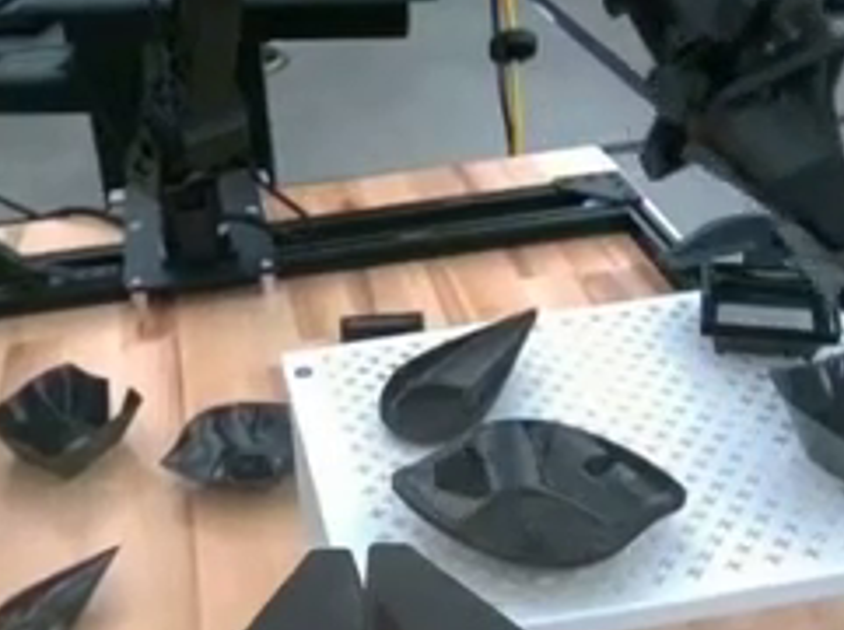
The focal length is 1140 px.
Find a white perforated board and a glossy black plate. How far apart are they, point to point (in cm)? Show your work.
White perforated board: at (775, 537), depth ≈ 45.0 cm
Glossy black plate: at (534, 491), depth ≈ 44.3 cm
Difference across the image ≈ 10.0 cm
Depth difference = 45.0 − 44.3 = 0.7 cm
Straight-line distance = √(difference across the image² + depth difference²) = √(10.0² + 0.7²) = 10.0 cm
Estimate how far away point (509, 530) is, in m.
0.434
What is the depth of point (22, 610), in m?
0.629
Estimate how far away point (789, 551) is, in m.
0.442
